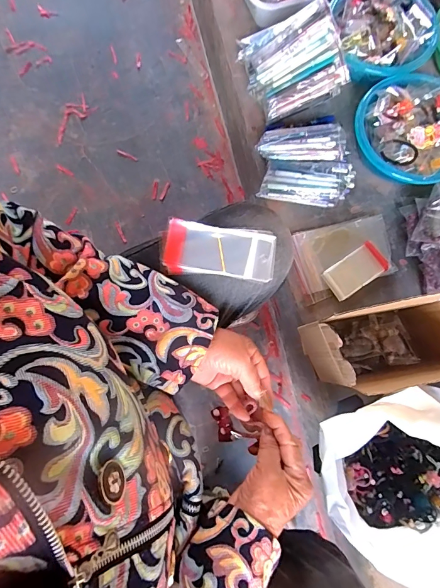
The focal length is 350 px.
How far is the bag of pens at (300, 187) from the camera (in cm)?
67.8
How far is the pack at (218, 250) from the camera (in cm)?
39.3
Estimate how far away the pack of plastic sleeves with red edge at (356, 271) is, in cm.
66.6
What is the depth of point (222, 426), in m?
0.398
